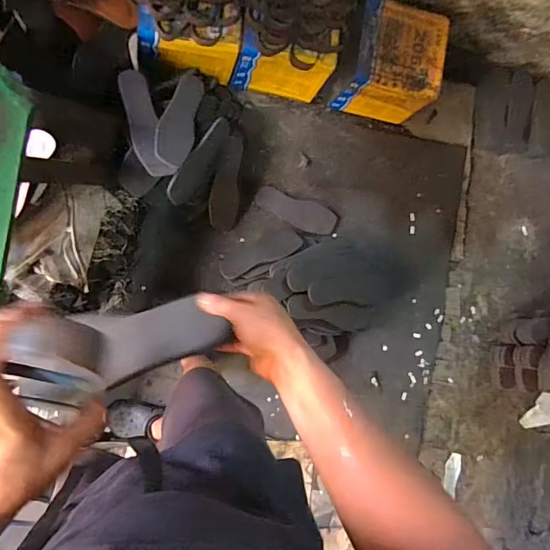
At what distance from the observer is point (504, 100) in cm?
153.3

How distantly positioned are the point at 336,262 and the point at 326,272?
48 mm

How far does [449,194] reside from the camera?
1.489 m

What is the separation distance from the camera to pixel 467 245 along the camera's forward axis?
1498 mm

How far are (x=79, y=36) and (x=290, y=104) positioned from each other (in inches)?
24.00

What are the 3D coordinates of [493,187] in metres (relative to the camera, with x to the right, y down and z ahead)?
(0.733, -0.292, 1.504)

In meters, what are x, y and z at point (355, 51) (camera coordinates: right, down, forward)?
(0.223, -0.624, 1.257)

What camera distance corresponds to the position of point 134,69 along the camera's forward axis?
1.085m

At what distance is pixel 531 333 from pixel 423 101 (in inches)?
32.67

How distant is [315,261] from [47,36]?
0.918 meters

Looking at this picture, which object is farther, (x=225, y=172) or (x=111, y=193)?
(x=225, y=172)

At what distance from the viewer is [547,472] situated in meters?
1.546

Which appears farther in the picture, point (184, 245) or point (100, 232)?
point (184, 245)

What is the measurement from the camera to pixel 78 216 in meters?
0.981

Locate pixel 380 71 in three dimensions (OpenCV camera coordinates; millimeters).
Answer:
(284, -550, 1214)

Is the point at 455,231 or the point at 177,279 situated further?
the point at 455,231

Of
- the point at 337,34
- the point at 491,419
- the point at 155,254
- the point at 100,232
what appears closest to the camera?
the point at 100,232

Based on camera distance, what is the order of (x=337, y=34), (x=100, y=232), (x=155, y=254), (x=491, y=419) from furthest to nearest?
(x=491, y=419)
(x=155, y=254)
(x=337, y=34)
(x=100, y=232)

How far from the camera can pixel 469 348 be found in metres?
1.512

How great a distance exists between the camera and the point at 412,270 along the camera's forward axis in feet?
4.773

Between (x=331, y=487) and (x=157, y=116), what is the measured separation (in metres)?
0.963

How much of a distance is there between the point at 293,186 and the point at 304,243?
185 millimetres

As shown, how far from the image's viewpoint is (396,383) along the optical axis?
55.36 inches
